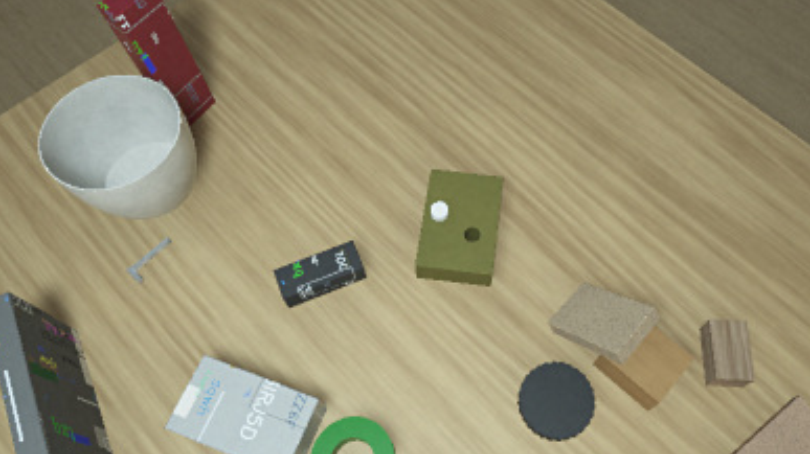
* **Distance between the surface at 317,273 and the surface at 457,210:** 12.9 cm
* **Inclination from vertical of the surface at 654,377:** 89°
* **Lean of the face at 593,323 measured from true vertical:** 49°
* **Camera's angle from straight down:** 26°
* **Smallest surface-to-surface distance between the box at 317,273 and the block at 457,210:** 4.3 cm
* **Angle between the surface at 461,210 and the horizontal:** 0°
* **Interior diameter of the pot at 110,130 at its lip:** 10.9 cm
